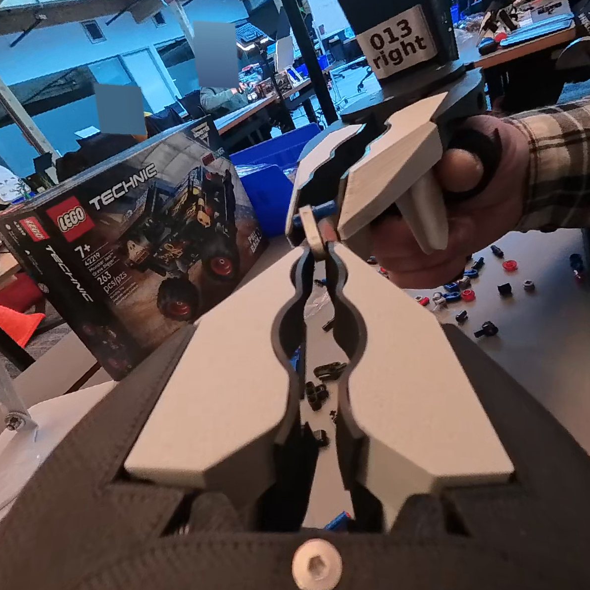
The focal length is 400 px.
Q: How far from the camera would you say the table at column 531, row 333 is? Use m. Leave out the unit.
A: 0.259
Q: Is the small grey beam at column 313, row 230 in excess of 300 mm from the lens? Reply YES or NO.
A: NO
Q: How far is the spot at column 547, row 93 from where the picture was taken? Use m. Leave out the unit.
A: 1.435
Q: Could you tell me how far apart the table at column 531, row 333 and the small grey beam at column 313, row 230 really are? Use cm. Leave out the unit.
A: 20.2
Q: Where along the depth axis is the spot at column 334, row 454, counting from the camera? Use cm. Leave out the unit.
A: 25.3
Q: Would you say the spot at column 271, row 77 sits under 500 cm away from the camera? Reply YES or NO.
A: YES
